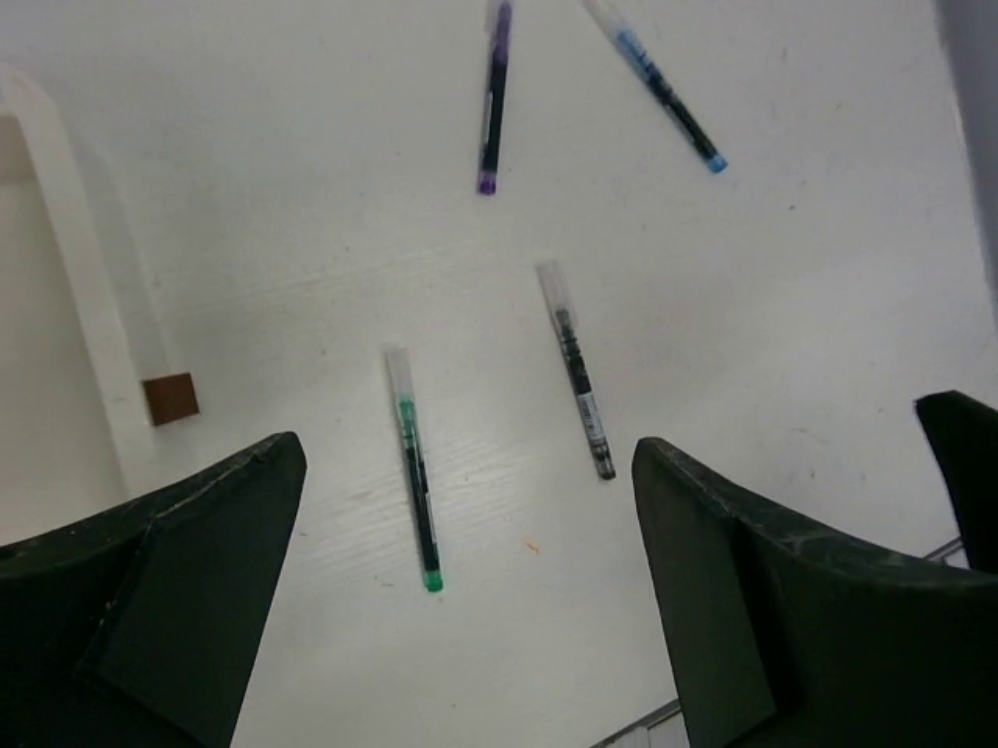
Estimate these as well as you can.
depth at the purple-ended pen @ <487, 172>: 0.357 meters
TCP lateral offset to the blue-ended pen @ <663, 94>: 0.118 meters right
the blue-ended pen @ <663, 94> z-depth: 0.397 meters
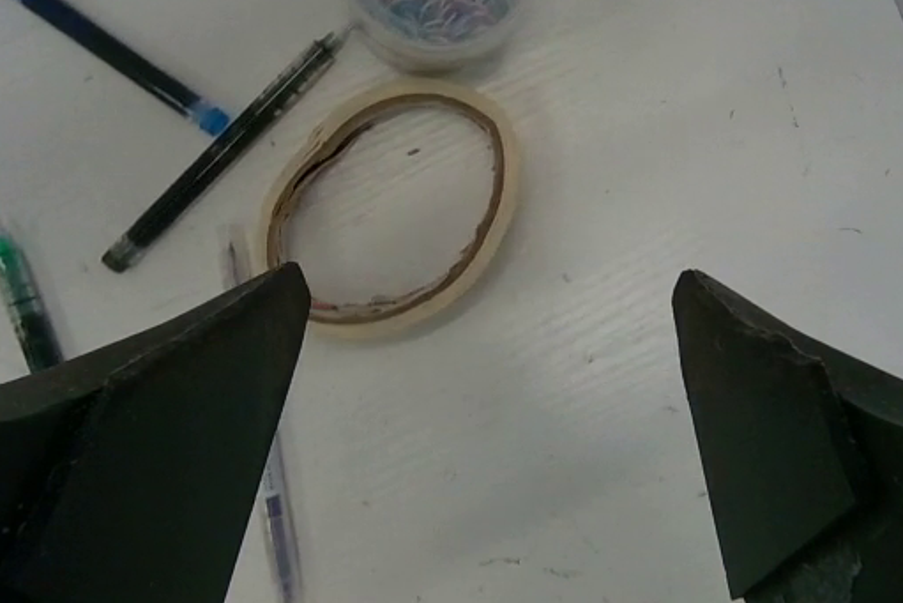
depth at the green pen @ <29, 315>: 0.247 meters
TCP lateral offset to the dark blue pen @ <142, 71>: 0.127 meters left
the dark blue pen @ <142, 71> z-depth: 0.242 meters
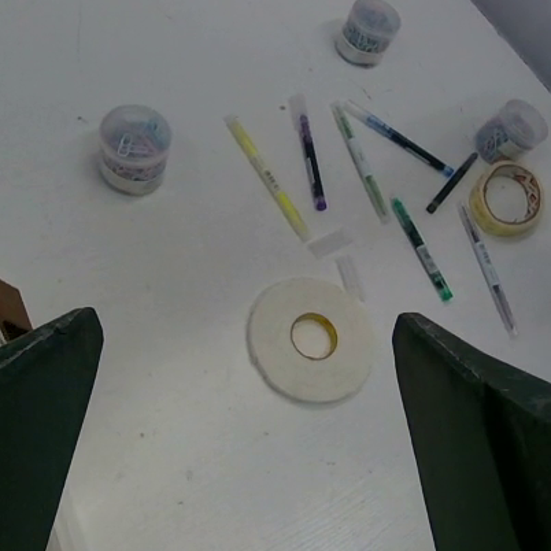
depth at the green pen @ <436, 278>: 0.525 meters
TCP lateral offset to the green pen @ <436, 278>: 0.172 meters right
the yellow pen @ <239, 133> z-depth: 0.541 meters
